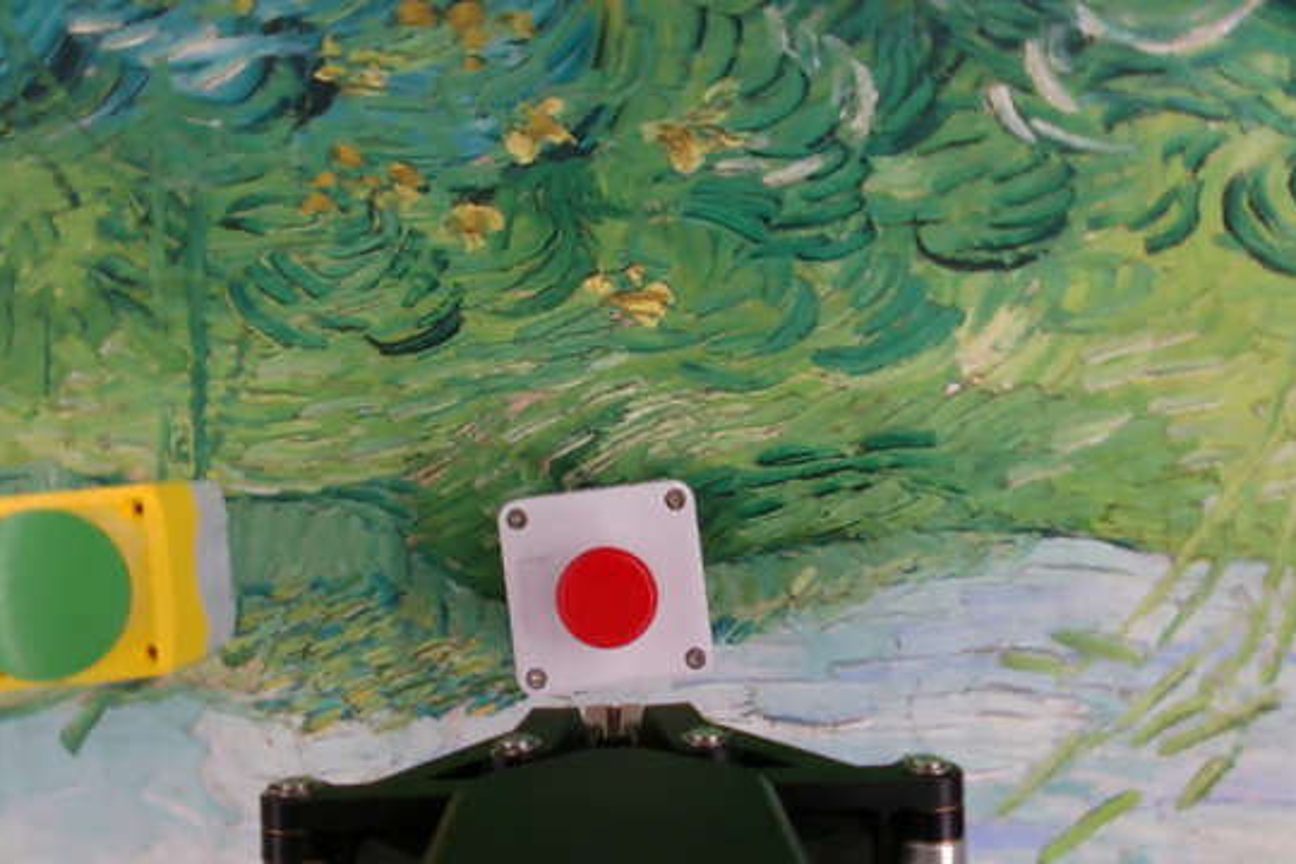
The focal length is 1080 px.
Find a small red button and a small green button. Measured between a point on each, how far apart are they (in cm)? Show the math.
Small red button: at (606, 589), depth ~ 37.1 cm
Small green button: at (42, 584), depth ~ 37.6 cm
Gap in the image plane ~ 19.5 cm
Depth gap = 37.6 - 37.1 = 0.5 cm
Distance = sqrt(gap in the image plane**2 + depth gap**2) = sqrt(19.5**2 + 0.5**2) = 19.5 cm
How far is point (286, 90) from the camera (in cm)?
46.1
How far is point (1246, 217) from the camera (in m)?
0.464
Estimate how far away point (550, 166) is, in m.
0.462
